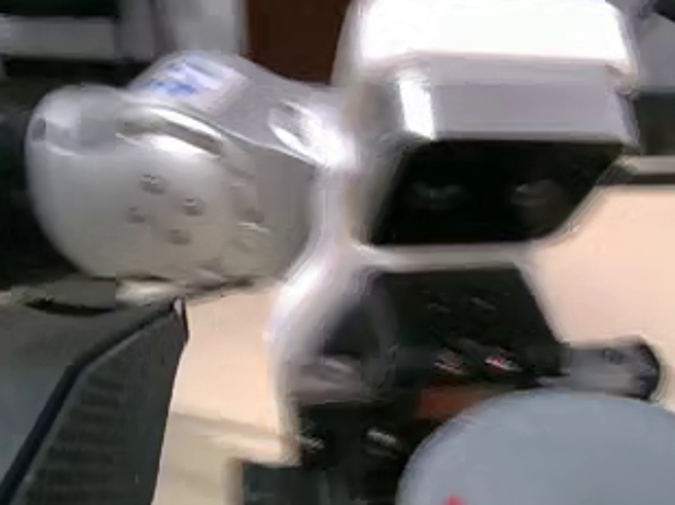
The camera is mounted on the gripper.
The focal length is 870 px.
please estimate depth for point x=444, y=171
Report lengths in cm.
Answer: 14
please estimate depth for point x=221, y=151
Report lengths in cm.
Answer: 24
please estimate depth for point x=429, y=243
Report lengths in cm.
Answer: 17
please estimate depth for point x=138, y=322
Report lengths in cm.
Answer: 9
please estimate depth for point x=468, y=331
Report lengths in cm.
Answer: 16
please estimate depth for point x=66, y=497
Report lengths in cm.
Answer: 7
